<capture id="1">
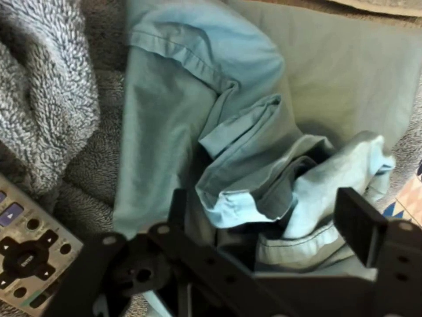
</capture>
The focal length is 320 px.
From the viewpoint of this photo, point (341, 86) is 296 mm away.
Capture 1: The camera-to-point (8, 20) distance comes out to 136 mm.
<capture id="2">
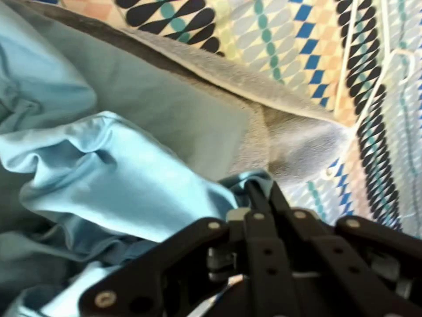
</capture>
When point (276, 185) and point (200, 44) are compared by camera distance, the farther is point (200, 44).
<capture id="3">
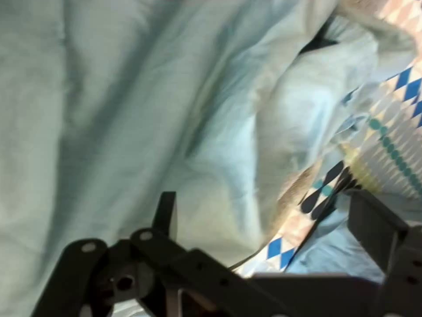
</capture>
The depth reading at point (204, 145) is 244 mm.
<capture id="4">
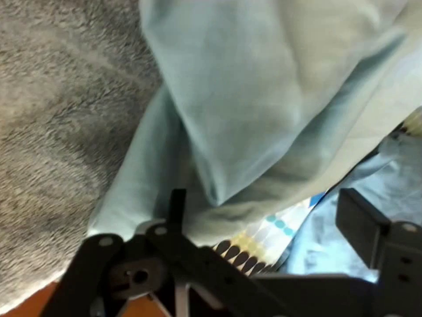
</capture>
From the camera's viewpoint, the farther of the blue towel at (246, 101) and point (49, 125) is point (49, 125).
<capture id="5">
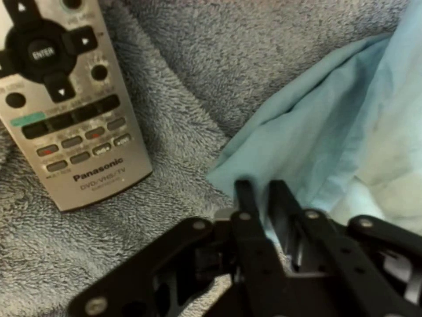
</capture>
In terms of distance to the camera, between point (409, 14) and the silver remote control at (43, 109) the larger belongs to point (409, 14).
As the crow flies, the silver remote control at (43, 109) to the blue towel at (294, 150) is 127 mm.
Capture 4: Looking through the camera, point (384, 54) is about 190 mm away.
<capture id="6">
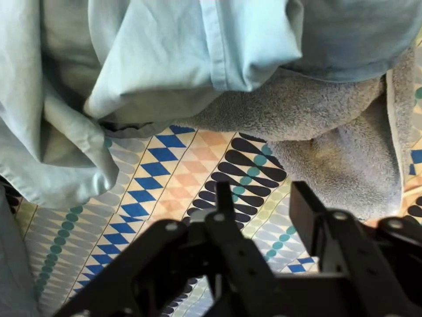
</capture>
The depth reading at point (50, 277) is 560 mm.
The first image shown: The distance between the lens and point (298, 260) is 217 mm.
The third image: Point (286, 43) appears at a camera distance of 244 mm.
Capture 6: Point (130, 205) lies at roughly 469 mm from the camera.
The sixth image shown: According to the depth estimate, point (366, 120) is 358 mm from the camera.
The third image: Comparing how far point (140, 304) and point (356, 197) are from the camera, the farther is point (356, 197).
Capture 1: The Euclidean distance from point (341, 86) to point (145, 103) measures 183 mm.
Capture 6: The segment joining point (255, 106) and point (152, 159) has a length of 168 mm.
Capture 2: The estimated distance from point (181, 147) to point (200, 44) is 132 mm.
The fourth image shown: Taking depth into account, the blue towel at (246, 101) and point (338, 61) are 57 mm apart.
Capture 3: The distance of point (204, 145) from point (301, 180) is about 183 mm.
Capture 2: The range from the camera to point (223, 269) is 123 mm.
